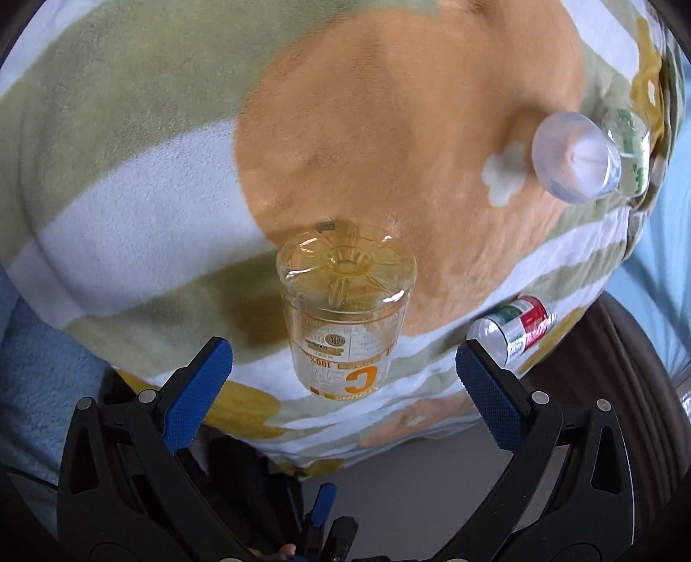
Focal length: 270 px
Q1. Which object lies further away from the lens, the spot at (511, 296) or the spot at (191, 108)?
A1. spot at (511, 296)

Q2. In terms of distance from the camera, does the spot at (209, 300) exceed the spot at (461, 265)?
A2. no

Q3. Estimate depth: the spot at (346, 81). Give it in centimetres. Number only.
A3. 9.3

